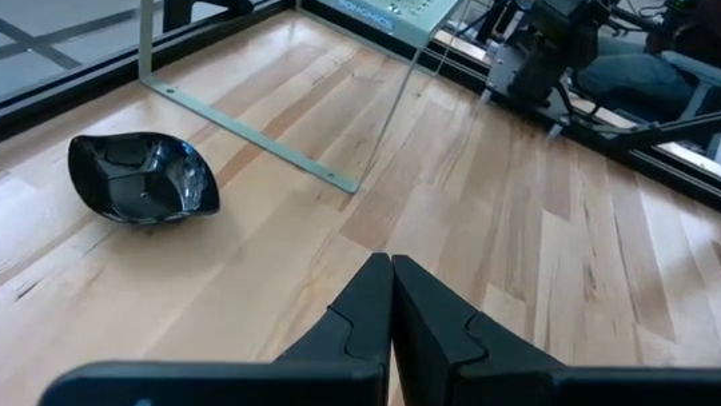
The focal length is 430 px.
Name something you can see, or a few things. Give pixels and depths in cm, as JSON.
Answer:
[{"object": "wavy-edged plate", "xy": [140, 178], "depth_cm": 29.9}]

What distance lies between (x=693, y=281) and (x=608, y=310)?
15.0 cm

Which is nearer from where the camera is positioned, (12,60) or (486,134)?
(486,134)

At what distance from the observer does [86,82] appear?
0.344 meters

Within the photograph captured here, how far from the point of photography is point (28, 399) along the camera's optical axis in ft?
0.655

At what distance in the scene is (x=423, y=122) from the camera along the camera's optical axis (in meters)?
0.508

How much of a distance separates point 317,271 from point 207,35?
314mm

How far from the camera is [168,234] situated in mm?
289

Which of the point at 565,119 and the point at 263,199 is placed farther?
the point at 565,119

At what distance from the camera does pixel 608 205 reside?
50.7 cm

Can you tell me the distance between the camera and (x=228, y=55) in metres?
0.476

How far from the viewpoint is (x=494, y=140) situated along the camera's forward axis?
0.529 meters

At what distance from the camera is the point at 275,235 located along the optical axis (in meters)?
0.318

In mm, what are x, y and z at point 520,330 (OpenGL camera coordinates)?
(121, -97, -328)

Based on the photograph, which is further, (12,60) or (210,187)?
(12,60)

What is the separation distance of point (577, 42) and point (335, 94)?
31.2 centimetres

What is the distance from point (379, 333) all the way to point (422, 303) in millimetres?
15

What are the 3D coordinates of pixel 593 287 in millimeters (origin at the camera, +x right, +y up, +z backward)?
(211, -77, -391)
